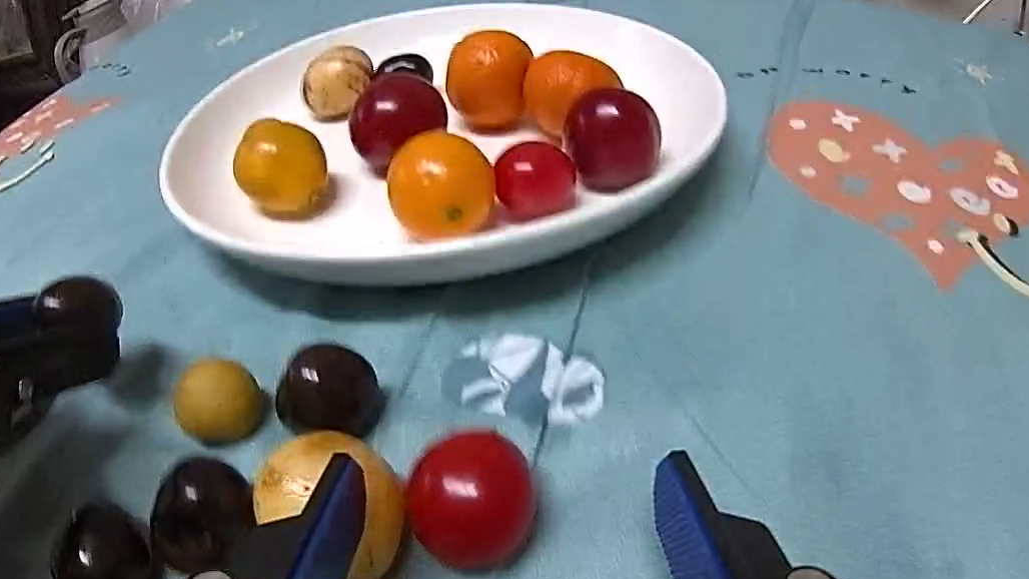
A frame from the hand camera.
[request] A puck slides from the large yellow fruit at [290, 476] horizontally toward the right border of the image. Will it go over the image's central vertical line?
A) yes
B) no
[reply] A
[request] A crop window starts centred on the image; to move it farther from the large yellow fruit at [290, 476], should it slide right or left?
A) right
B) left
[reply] A
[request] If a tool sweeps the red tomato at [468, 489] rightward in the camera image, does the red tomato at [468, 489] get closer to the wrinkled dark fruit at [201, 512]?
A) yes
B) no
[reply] B
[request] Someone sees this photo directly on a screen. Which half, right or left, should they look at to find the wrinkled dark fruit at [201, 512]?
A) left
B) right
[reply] A
